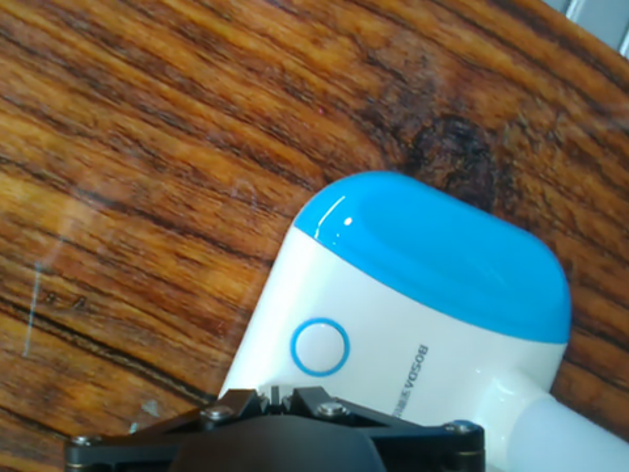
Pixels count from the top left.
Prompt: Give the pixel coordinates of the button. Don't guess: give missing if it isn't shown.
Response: <320, 348>

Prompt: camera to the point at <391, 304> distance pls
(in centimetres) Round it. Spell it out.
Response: Twenty-seven centimetres

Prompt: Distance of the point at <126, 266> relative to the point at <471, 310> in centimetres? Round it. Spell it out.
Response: Sixteen centimetres

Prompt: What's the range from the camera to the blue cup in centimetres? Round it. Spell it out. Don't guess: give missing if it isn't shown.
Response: missing

